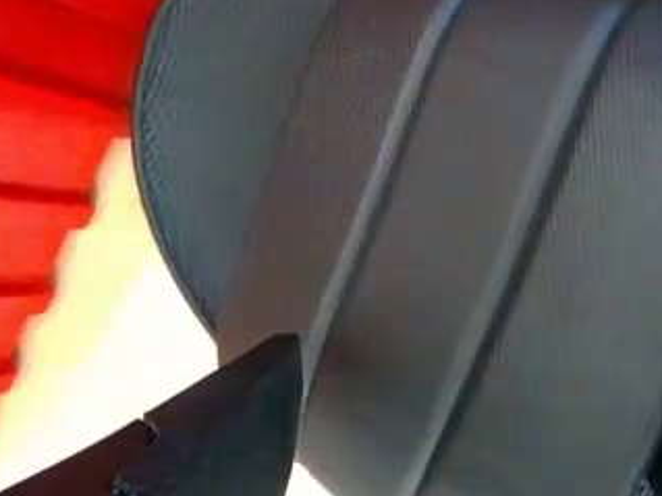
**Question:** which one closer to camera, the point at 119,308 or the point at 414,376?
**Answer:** point at 414,376

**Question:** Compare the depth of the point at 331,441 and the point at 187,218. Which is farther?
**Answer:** point at 187,218

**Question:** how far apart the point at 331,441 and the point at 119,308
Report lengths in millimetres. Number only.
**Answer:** 127

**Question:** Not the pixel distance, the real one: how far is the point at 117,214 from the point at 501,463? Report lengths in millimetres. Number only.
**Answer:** 158

